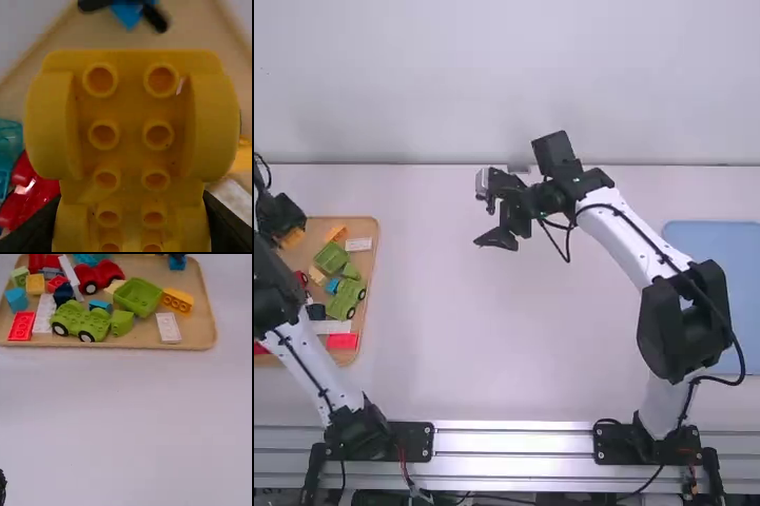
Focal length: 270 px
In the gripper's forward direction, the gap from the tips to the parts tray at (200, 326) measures 0.40 m.
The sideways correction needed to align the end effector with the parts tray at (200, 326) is 0.11 m to the right.
